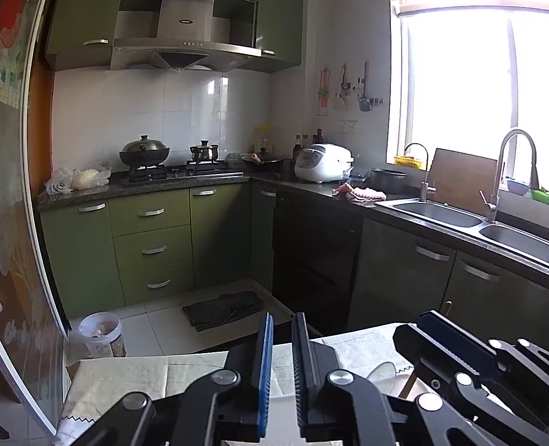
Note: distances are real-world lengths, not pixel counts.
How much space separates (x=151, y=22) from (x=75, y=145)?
103.4cm

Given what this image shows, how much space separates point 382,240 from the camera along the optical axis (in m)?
1.030

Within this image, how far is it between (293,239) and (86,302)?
1.286 meters

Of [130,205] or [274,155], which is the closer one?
[130,205]

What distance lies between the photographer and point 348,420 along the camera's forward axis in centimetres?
6.2

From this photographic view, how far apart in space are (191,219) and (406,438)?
1.691 meters

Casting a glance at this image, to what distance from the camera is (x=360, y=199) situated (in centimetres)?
114.9

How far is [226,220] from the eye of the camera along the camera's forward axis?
178.9 cm

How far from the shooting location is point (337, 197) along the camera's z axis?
3.917 feet

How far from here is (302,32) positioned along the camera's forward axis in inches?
73.88

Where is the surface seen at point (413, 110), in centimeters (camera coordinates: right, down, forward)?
(83.3, -70.9, 151.8)

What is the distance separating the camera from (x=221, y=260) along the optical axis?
185.5 cm

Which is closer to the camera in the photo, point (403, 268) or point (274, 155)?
point (403, 268)

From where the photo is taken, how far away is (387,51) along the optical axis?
56.58 inches

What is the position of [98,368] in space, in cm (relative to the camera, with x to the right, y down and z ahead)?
(-27.3, 21.4, 33.8)

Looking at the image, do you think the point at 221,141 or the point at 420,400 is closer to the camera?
the point at 420,400

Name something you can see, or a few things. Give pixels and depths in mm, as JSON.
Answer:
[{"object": "worktop", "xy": [134, 380], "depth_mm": 330}]

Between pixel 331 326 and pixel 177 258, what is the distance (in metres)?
0.989
